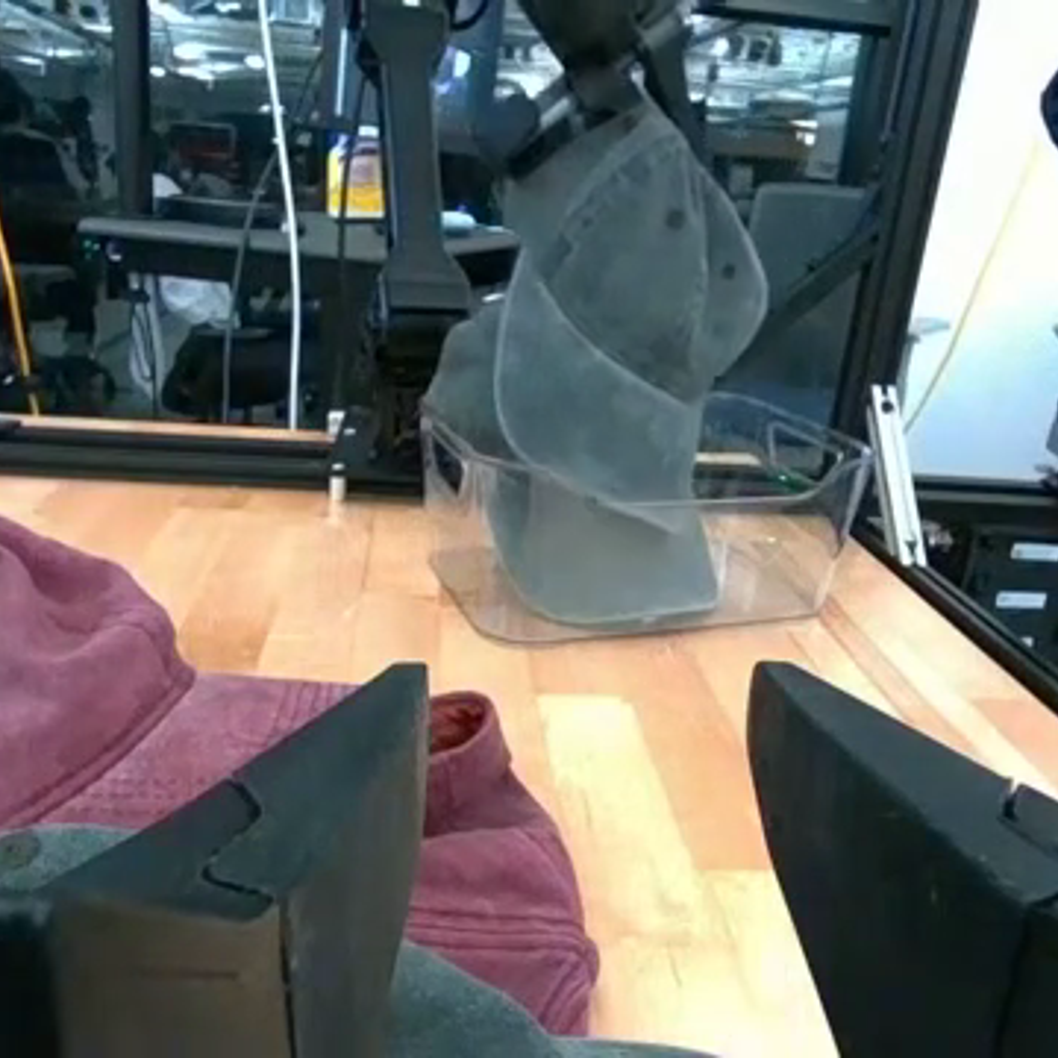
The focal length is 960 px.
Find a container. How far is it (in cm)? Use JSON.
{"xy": [565, 568], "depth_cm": 53.0}
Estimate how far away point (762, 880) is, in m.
0.36
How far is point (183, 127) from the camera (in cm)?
259.5
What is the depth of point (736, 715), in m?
0.47
